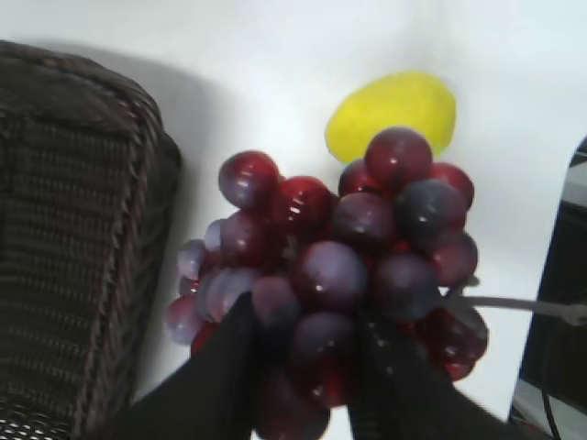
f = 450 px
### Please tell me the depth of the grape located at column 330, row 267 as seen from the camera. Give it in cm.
Around 10.2 centimeters

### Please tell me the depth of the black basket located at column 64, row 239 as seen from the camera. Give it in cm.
Around 38.5 centimeters

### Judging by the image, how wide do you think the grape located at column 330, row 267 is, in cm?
Around 1.7 centimeters

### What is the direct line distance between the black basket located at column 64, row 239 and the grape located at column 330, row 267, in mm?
Around 349 millimeters

